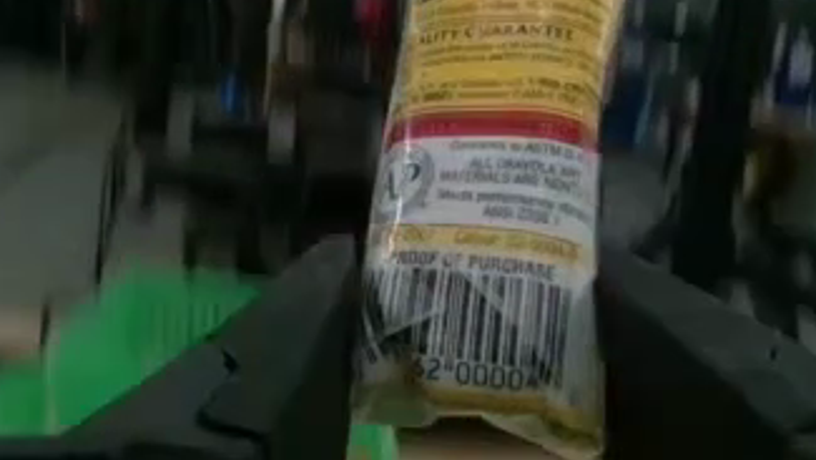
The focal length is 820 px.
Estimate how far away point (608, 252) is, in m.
0.098
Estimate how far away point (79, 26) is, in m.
4.693
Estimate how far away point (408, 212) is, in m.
0.096
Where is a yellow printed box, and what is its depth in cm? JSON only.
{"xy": [500, 89], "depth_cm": 10.0}
